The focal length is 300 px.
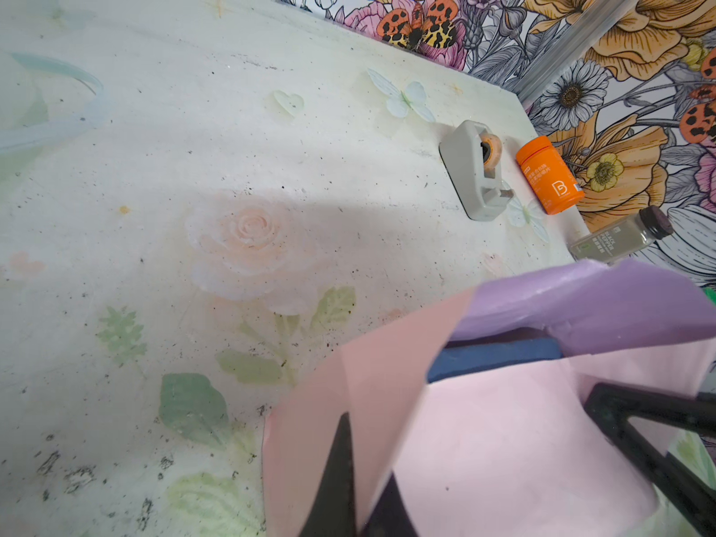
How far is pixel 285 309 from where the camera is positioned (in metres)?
0.237

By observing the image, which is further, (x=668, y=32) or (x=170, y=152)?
(x=668, y=32)

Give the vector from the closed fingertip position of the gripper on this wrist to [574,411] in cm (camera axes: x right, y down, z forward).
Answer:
(10.7, 1.8, 5.5)

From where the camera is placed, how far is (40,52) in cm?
23.0

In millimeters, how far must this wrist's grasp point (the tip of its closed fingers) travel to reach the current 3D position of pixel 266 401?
133

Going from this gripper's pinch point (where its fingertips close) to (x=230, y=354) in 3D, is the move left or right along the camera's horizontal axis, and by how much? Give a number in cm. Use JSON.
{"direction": "left", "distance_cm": 8.7}

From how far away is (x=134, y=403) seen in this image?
178 millimetres

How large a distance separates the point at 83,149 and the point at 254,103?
0.492 ft

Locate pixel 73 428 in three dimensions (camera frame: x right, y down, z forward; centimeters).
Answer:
(-15.1, 7.9, 16.4)

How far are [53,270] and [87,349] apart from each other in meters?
0.052

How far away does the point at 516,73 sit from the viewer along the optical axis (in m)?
0.641

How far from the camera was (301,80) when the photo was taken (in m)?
0.350

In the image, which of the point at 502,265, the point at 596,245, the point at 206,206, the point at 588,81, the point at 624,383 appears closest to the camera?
the point at 624,383

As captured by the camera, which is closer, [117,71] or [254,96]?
[117,71]

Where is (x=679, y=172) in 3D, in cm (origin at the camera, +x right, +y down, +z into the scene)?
(51.7, -14.4, 47.8)

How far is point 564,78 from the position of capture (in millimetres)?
614

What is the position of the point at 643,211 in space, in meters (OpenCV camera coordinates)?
(0.375, -0.070, 0.393)

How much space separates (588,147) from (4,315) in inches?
31.85

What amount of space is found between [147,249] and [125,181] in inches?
2.16

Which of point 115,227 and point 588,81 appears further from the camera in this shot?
point 588,81

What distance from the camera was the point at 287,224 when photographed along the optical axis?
268mm

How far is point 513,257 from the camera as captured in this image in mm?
398

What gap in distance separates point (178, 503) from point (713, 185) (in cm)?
73.2

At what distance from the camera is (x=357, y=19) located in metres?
0.473

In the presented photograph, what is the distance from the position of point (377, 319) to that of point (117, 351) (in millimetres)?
182

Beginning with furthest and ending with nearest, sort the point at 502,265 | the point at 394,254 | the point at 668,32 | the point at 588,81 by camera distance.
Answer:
the point at 588,81 > the point at 668,32 > the point at 502,265 > the point at 394,254

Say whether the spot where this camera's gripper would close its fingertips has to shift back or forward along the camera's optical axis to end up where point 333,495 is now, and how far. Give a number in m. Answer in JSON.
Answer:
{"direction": "back", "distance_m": 0.030}
